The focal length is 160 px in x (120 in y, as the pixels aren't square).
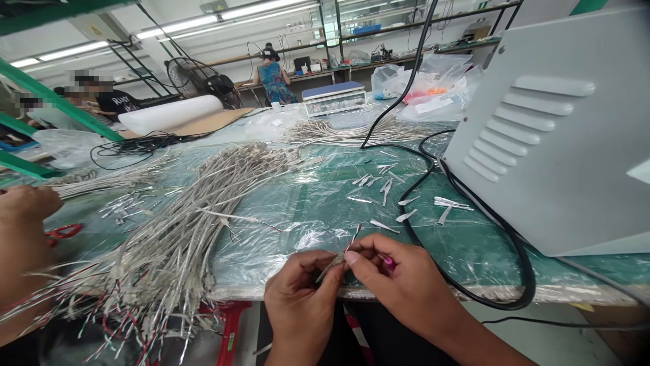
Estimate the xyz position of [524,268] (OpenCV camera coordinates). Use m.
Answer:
(0.225, 0.126, 0.183)

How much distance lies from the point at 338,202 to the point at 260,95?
376.9cm

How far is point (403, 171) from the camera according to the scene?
0.357m

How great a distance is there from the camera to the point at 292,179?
0.397 meters

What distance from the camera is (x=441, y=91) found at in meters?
0.648

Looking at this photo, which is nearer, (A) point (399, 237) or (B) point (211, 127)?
(A) point (399, 237)

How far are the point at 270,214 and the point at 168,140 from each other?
853 mm

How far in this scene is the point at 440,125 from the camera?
0.504 metres

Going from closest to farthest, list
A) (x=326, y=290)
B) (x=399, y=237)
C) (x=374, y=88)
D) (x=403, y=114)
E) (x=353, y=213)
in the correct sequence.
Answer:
(x=326, y=290)
(x=399, y=237)
(x=353, y=213)
(x=403, y=114)
(x=374, y=88)

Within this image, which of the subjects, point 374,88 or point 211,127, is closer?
point 374,88

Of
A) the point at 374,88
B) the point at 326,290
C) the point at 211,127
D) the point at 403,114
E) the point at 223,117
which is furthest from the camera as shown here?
the point at 223,117

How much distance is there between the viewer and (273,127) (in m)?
0.716

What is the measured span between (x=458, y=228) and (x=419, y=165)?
0.193 meters

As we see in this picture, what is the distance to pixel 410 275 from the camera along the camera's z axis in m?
0.139

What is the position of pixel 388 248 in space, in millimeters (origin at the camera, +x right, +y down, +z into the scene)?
(60, 84, 160)

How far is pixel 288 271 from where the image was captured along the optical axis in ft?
0.501

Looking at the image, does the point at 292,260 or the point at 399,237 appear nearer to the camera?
the point at 292,260

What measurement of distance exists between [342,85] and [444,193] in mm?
800

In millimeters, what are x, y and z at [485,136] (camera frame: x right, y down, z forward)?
(221, -90, 225)

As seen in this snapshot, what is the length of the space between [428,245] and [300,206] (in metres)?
0.223

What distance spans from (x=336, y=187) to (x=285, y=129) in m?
0.496

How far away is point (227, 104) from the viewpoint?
1.273 meters

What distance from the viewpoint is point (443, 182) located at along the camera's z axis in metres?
0.317
